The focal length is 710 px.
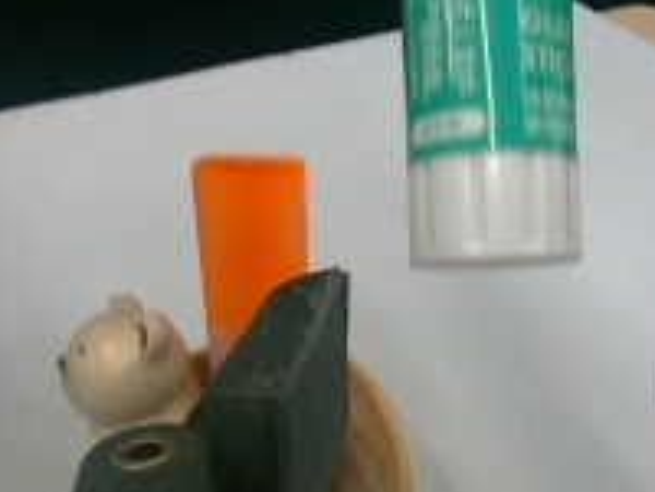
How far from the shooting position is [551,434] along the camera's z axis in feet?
0.805

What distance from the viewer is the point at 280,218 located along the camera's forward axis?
15.5cm

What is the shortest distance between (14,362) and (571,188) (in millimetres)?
263

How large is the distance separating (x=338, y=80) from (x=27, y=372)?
0.889 ft

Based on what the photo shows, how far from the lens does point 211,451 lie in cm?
7.3

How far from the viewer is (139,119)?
1.479ft

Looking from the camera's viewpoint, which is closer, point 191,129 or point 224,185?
point 224,185

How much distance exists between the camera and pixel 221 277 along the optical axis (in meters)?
0.161

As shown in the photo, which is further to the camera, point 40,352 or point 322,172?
point 322,172

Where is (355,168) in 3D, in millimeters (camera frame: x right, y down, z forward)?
(17, -42, 393)

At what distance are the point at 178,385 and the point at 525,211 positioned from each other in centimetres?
9.9

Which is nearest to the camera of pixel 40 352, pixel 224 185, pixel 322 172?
pixel 224 185

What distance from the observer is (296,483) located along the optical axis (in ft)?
0.244

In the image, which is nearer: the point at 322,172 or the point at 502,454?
the point at 502,454

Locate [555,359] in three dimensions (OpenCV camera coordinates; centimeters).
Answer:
(9.1, 4.5, 27.3)

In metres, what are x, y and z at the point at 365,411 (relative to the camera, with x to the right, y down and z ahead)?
(0.010, 0.041, 0.175)

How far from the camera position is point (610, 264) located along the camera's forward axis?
1.030 feet

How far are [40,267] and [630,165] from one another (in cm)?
30.2

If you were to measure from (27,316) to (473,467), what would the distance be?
0.652ft

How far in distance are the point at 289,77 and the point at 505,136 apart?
406 millimetres

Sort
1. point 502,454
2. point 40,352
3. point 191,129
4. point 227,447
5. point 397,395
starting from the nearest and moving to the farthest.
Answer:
point 227,447
point 502,454
point 397,395
point 40,352
point 191,129

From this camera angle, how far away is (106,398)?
15.6cm

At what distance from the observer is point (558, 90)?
0.095 metres
